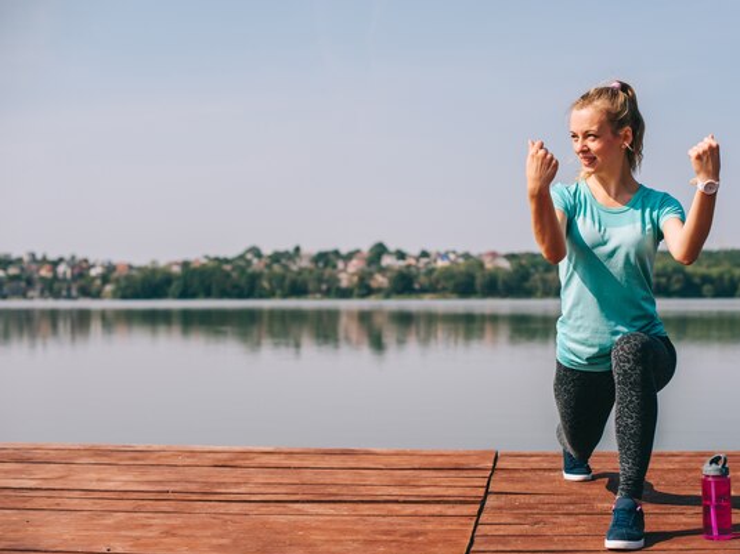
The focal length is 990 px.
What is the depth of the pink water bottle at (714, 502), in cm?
273.4
